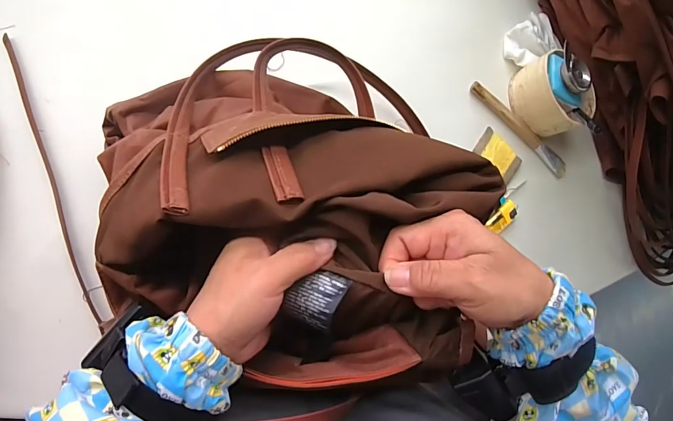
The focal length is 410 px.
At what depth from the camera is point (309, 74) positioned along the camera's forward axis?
424mm

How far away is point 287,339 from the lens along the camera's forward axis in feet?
0.86

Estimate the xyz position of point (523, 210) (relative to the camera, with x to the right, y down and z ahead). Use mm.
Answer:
(234, 1, 465)

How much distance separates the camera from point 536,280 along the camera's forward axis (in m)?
0.21

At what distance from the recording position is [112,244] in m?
0.23

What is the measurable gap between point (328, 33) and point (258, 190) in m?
0.28

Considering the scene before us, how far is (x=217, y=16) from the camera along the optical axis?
411 mm

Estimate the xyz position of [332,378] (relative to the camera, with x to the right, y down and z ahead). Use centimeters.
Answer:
(0.1, 10.2, 23.5)

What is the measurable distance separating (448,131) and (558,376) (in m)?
0.29

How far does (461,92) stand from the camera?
1.498ft

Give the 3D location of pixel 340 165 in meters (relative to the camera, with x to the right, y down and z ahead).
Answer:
(0.003, -0.027, 0.246)

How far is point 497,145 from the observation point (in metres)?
0.46

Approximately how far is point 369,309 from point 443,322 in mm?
49

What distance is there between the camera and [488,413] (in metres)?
0.26

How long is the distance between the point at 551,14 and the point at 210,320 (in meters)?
0.58

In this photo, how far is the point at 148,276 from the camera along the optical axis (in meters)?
0.27
